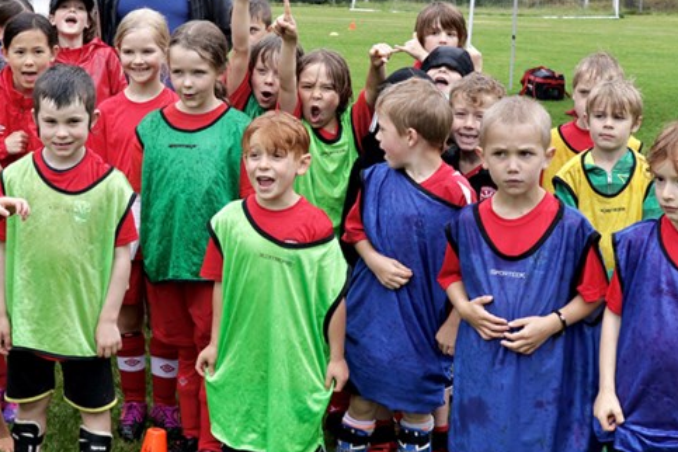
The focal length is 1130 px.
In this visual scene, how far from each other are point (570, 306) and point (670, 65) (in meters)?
20.8

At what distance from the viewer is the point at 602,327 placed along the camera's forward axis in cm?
381

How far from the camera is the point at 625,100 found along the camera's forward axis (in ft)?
15.8

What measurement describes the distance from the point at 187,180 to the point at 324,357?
3.25 ft

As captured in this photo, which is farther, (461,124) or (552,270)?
(461,124)

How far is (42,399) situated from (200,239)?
922mm

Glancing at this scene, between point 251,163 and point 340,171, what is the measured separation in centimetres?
80

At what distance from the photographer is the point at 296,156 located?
4.14 metres

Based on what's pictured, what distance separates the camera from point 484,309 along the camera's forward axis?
3.89 metres

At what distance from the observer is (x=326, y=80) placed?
186 inches

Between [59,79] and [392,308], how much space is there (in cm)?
153

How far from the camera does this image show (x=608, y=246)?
491 centimetres

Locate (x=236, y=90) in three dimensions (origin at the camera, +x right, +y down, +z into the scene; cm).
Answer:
(-48, -63, 525)

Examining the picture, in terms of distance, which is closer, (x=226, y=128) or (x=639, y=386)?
(x=639, y=386)

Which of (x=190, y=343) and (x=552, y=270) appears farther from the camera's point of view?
(x=190, y=343)

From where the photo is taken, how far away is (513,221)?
12.8ft

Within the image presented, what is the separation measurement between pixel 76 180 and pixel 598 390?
204 cm

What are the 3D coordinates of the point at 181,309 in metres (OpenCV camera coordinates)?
(-0.69, 0.37, 4.91)

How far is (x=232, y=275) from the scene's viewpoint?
4166 mm

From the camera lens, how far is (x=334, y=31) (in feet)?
92.6

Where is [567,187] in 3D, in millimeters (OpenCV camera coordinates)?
(922, -155, 4727)
